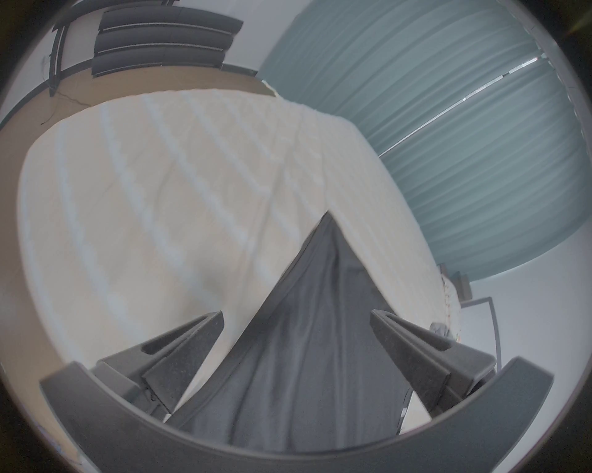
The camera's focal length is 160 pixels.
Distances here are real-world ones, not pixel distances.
what is distance between the point at [219, 297] and the point at [214, 210]
4.0 inches

what is distance between the point at [258, 118] and the point at [238, 173]
7.3 inches

what is distance between the point at [293, 113] and the point at [155, 187]
17.7 inches

Quick one: depth of the point at [219, 297]?
5.8 inches

Is the point at [155, 187] less than 9.6 inches out from the lens? Return a boolean.
True

For this image, determine the depth of the point at [214, 210].
7.0 inches

Find the depth of the point at [258, 118].
11.8 inches

What's the depth to the point at [238, 173]?
8.7 inches

